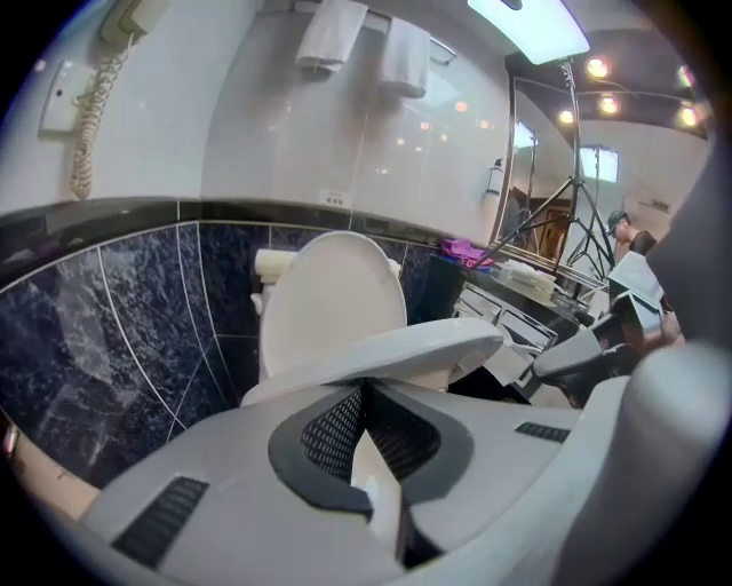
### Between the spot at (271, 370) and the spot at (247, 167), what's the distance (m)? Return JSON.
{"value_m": 0.536}

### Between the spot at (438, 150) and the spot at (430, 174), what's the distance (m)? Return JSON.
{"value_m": 0.102}

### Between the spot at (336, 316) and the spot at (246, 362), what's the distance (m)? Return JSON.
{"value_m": 0.535}

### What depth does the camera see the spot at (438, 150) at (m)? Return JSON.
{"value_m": 0.492}

